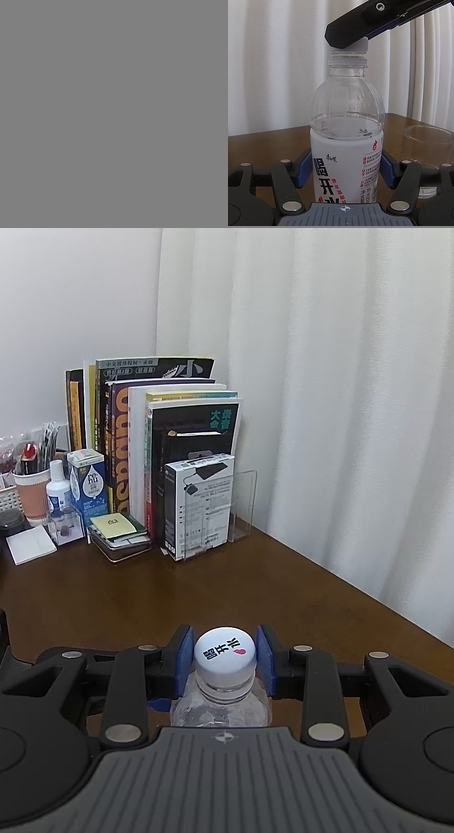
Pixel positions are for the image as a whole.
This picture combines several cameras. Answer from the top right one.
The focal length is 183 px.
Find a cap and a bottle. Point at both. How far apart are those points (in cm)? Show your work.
Cap: pixel (360, 44), depth ≈ 12.1 cm
Bottle: pixel (347, 140), depth ≈ 12.1 cm
Offset in the image plane ≈ 6.7 cm
Depth offset = 12.1 - 12.1 = 0.0 cm
Total distance = √(offset in the image plane² + depth offset²) = √(6.7² + 0.0²) = 6.7 cm
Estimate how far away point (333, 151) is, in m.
0.123
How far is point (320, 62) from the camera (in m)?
0.552
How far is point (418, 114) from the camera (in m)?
0.745
